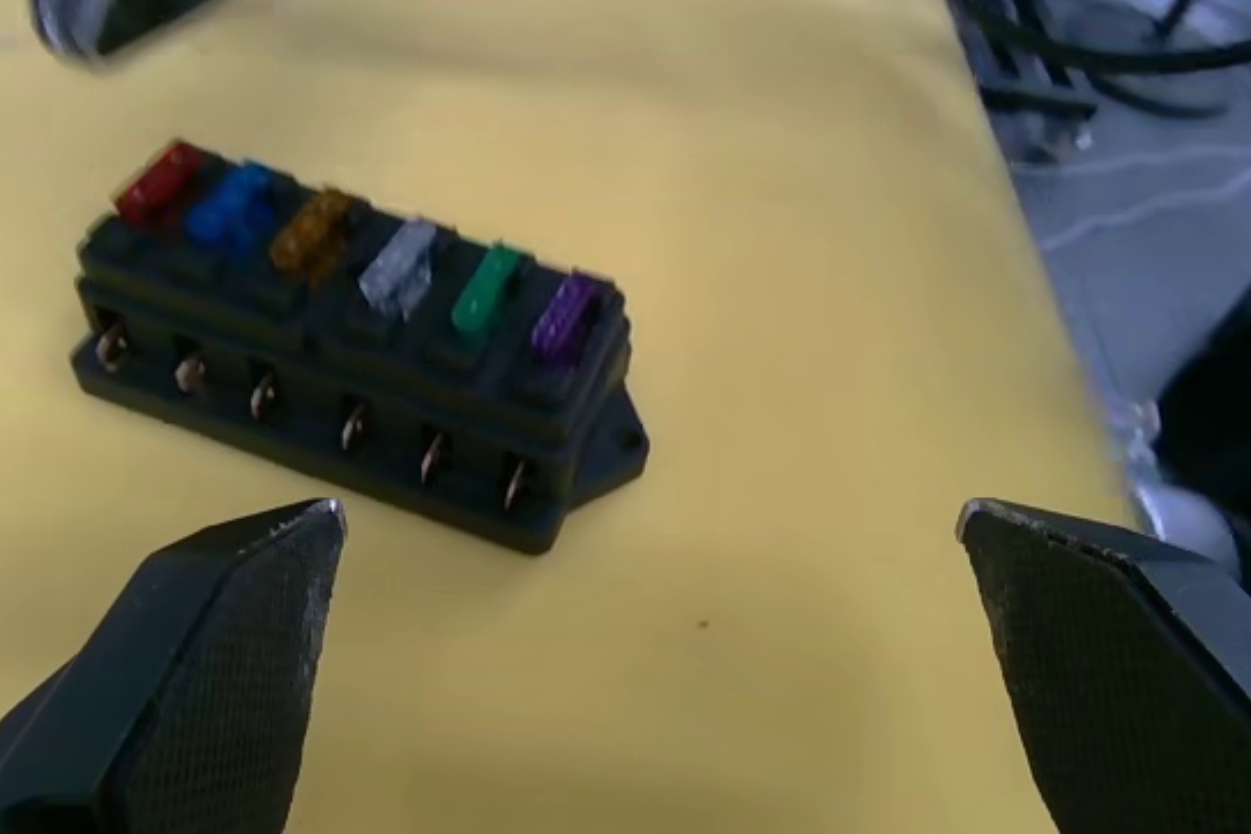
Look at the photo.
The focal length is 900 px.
To separate the red fuse @ (162, 183) from the purple fuse @ (556, 339) by inserting the gripper between them, on which side of the purple fuse @ (556, 339) does it enter in the image, right or left?
left
If the photo were rotated 90 degrees clockwise, which would be further left: the red fuse @ (162, 183) or the purple fuse @ (556, 339)?
the purple fuse
If a vertical line swept across the image from left to right, which would it hit last: the red fuse @ (162, 183) or the purple fuse @ (556, 339)?
the purple fuse
